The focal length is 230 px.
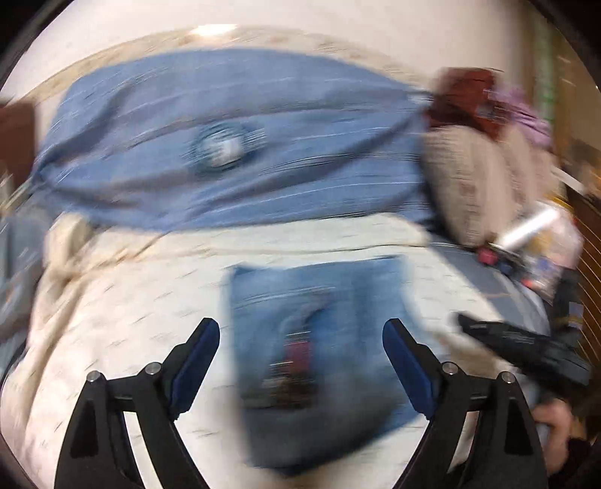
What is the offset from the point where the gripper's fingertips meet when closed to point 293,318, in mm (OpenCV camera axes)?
(-6, 27, 101)

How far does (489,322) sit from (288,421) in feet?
0.705

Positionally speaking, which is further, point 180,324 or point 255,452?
point 180,324

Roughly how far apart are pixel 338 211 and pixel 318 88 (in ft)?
1.014

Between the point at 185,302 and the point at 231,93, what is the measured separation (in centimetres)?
43.2

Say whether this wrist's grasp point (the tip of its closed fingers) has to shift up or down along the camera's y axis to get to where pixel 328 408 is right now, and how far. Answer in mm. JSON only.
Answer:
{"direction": "down", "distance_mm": 91}

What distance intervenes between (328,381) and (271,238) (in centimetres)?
29.6

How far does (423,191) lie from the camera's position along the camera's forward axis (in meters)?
0.581

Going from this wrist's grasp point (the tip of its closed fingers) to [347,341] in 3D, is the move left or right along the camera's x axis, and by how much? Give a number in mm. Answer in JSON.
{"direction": "right", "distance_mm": 48}

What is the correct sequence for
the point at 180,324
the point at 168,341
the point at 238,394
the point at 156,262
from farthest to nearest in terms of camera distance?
the point at 156,262 → the point at 180,324 → the point at 168,341 → the point at 238,394

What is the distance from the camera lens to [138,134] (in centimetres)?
35.9

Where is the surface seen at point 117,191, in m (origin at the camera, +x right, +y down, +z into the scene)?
(-0.367, -0.135, 0.342)

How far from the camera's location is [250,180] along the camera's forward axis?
0.447 metres

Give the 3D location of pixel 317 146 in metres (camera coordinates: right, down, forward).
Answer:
(0.041, -0.249, 0.471)

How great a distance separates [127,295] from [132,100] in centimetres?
42.2

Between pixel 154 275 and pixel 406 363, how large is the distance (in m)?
0.373

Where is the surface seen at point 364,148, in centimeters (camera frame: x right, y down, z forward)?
(15.7, -26.7, 49.6)

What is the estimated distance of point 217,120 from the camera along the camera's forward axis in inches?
16.00

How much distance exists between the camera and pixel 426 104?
522mm

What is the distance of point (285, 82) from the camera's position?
41.6 cm

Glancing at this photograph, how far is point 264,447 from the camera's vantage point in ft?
0.455

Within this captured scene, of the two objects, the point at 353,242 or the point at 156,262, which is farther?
the point at 353,242

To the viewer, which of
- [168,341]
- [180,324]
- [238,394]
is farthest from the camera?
[180,324]

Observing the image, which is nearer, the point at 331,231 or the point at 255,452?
the point at 255,452

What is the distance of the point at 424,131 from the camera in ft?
1.807

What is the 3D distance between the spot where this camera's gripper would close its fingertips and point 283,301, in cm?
11.9

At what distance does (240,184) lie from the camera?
44.3 cm
